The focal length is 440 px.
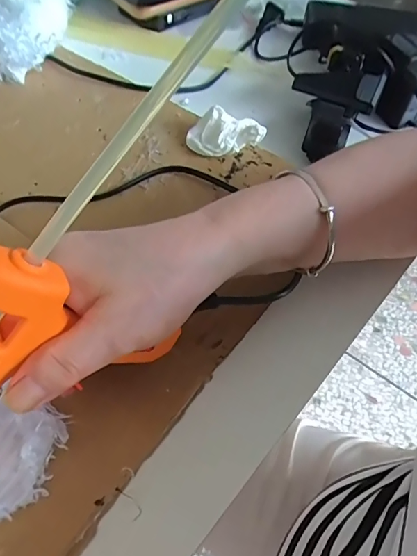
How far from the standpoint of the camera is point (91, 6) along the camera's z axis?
534 mm

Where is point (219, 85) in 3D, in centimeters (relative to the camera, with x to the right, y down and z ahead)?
(1.2, -19.5, 44.7)

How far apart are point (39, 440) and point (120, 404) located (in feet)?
0.146

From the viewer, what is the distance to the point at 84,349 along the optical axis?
0.187 m

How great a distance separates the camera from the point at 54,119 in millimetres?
398

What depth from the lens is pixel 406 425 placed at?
1040 millimetres

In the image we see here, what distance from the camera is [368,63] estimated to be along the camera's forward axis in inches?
14.97

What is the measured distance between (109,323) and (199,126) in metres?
0.239

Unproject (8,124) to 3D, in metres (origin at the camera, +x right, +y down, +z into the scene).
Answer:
(-0.176, -0.135, 0.390)

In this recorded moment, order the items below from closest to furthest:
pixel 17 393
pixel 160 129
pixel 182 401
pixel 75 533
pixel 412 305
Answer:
pixel 17 393 → pixel 75 533 → pixel 182 401 → pixel 160 129 → pixel 412 305

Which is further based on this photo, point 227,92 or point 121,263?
point 227,92

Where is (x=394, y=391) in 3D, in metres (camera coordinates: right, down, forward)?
(0.457, 0.279, 1.086)

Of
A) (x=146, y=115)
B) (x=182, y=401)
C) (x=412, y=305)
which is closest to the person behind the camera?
(x=146, y=115)

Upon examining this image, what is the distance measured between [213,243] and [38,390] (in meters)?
0.101

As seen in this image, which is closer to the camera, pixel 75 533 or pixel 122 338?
pixel 122 338

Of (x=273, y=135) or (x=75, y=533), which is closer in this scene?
(x=75, y=533)

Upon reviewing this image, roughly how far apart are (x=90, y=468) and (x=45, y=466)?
0.073ft

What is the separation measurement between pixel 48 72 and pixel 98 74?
5.1 centimetres

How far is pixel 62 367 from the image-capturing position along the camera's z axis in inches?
7.35

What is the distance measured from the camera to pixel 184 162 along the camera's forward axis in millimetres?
367

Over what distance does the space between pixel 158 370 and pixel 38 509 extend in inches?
3.58

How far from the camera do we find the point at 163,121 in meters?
0.396

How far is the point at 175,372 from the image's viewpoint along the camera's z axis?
26.1 cm
